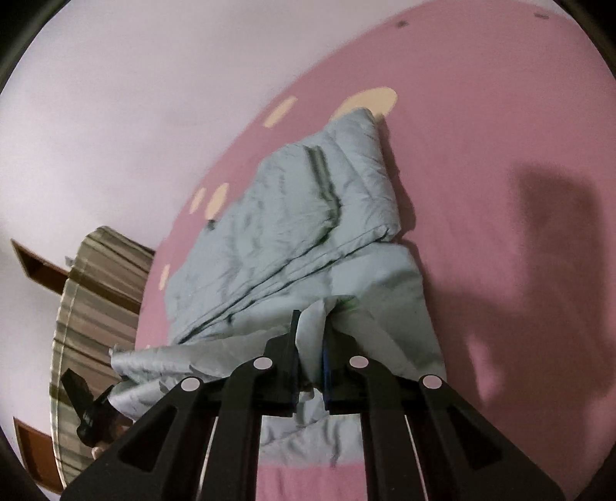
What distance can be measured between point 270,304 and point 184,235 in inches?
22.15

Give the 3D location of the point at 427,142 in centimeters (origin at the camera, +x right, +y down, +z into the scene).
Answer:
(10.4, -10.6, 17.5)

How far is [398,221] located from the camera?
154 millimetres

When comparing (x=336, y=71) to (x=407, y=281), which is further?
(x=336, y=71)

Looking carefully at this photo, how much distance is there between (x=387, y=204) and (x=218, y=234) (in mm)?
263

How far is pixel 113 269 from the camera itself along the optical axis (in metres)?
0.851

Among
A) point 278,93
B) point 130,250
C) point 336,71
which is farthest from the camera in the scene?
point 130,250

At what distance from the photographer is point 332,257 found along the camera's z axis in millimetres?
173

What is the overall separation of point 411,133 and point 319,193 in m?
0.115

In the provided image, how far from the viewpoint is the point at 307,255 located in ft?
0.613

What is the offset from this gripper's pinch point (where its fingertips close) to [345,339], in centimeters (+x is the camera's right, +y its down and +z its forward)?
(1.2, -0.4, -3.7)

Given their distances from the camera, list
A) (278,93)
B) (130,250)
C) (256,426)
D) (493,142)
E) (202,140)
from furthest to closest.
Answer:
(130,250), (202,140), (278,93), (493,142), (256,426)

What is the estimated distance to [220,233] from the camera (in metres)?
0.328

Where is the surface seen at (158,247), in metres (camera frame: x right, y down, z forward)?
(-0.798, -0.060, 1.018)

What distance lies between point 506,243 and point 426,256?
0.058 m

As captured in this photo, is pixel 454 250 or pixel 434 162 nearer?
pixel 454 250

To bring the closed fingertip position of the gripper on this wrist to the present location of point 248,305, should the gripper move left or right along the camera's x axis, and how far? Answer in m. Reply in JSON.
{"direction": "left", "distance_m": 0.065}

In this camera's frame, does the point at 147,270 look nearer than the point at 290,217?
No

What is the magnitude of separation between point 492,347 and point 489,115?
0.627 feet

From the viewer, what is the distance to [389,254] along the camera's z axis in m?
0.149

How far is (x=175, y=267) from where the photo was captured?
1.953ft

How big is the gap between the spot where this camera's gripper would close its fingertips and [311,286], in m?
0.058

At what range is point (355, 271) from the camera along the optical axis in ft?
0.528

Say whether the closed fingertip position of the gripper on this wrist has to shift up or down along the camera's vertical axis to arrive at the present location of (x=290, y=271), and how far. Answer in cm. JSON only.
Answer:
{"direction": "up", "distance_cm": 2.6}

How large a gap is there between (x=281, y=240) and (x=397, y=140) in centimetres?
15.1

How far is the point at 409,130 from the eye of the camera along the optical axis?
19.4cm

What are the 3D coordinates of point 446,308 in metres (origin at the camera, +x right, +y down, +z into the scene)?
(0.082, 0.030, 0.126)
